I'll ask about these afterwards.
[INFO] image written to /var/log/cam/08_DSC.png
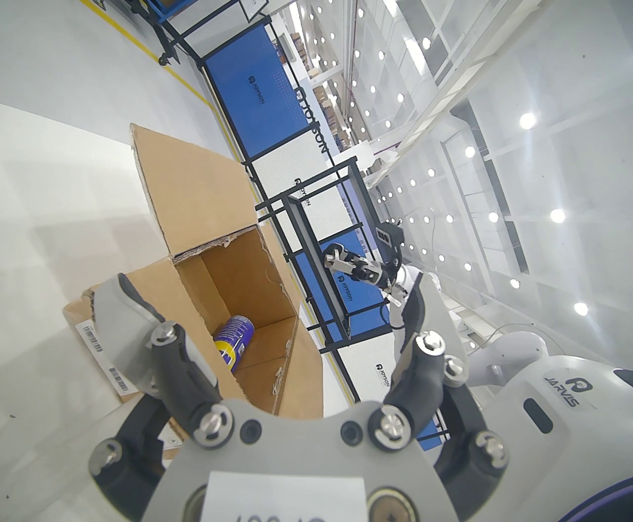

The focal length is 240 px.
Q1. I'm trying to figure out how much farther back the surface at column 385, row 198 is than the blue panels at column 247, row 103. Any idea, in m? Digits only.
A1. 3.41

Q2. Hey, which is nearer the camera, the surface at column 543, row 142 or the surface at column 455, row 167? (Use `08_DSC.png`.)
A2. surface at column 543, row 142

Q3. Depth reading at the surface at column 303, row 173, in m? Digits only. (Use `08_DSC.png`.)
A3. 3.14

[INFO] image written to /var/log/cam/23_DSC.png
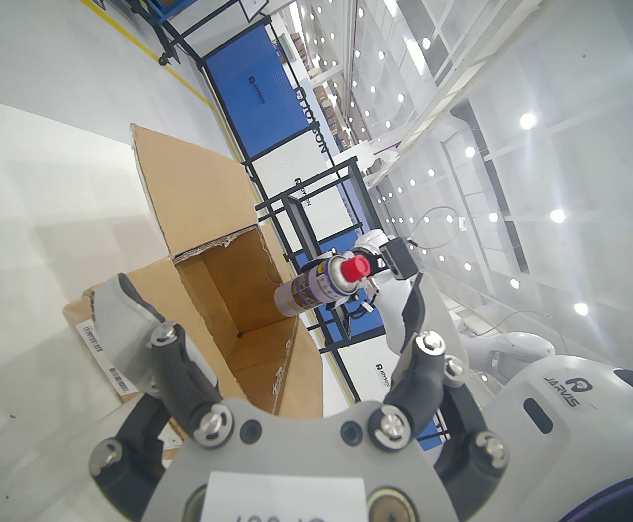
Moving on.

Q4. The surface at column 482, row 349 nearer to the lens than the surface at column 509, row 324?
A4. yes

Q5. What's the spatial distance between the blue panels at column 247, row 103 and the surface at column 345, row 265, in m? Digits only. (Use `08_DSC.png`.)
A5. 3.50

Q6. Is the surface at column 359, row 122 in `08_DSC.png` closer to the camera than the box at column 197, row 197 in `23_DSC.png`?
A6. no

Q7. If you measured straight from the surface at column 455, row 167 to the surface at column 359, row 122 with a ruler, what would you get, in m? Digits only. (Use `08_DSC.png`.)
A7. 2.63

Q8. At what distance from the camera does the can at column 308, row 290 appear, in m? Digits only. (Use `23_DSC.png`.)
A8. 0.38

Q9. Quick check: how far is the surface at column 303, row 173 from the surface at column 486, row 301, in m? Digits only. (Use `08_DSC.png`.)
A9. 5.13

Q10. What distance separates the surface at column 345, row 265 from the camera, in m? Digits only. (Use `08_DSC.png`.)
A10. 0.52

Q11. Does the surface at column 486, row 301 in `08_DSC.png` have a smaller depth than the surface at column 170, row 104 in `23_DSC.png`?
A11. no

